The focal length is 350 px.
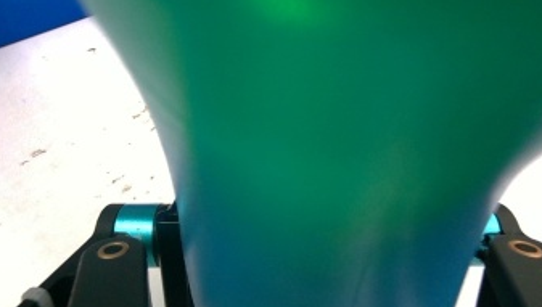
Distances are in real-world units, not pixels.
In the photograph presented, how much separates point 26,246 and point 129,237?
13.3cm

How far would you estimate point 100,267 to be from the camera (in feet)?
0.211

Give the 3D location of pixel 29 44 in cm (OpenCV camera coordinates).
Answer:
(-23.9, -10.8, 33.8)

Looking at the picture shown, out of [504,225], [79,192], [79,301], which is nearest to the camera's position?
[79,301]

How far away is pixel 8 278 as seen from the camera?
0.154m

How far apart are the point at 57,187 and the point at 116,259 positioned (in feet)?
0.525

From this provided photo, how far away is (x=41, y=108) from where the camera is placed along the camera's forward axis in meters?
0.256

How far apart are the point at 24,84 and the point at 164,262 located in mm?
278

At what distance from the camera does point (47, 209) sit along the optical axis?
0.185 m

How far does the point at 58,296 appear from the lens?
69 millimetres

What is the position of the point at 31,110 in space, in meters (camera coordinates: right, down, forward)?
(-0.180, -0.033, 0.255)

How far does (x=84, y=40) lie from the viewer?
34.1 centimetres

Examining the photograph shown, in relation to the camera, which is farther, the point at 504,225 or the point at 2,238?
the point at 2,238

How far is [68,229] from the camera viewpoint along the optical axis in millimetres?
175

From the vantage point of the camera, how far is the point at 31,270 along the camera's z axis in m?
0.158

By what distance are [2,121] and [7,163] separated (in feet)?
0.169

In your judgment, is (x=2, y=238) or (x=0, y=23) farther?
(x=0, y=23)
